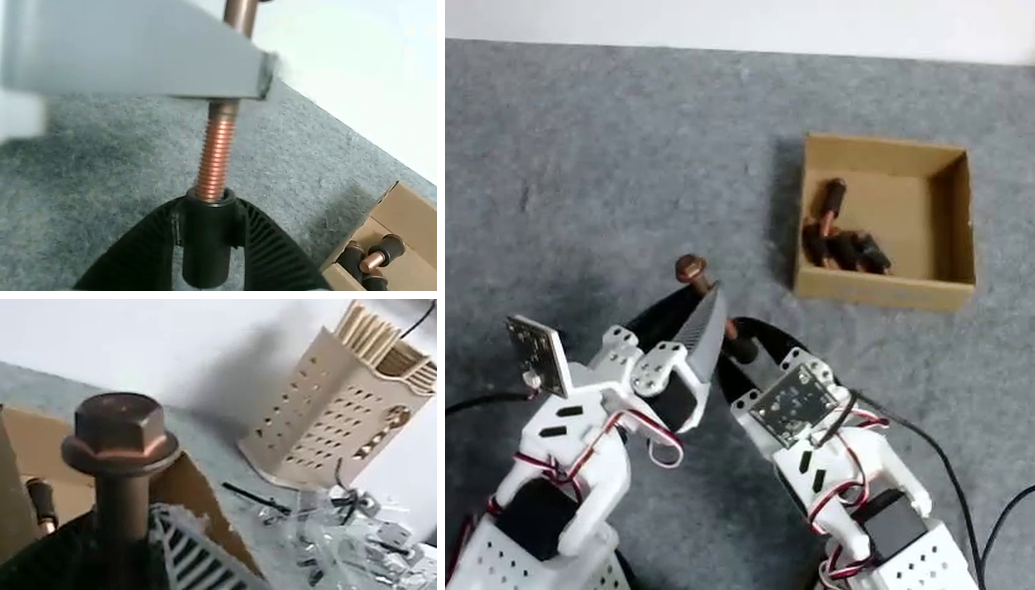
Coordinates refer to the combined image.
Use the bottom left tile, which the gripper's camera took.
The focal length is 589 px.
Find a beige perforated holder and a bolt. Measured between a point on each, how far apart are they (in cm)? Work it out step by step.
Beige perforated holder: pixel (337, 412), depth ≈ 54.9 cm
Bolt: pixel (120, 553), depth ≈ 11.3 cm
Difference across the image ≈ 18.9 cm
Depth difference = 54.9 - 11.3 = 43.6 cm
Straight-line distance = √(difference across the image² + depth difference²) = √(18.9² + 43.6²) = 47.5 cm
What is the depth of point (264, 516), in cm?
50.8
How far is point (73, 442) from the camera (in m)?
0.102
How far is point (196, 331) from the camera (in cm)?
56.4
